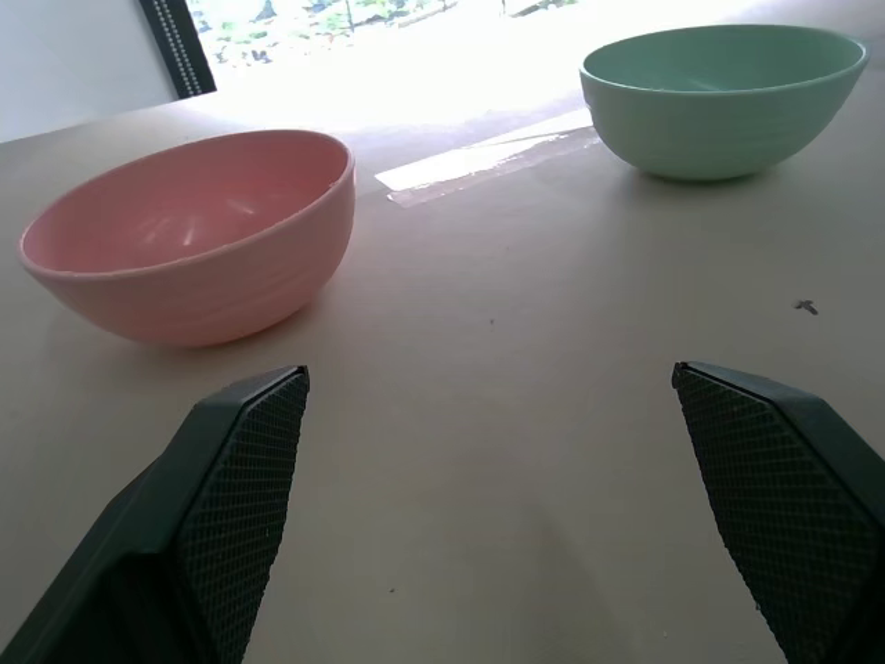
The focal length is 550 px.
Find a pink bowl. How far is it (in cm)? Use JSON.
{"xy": [226, 266], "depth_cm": 18.1}
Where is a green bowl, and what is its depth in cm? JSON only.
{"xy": [761, 97], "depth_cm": 22.4}
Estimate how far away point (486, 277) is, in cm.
24.3
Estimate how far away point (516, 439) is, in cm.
16.6
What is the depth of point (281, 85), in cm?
65.1
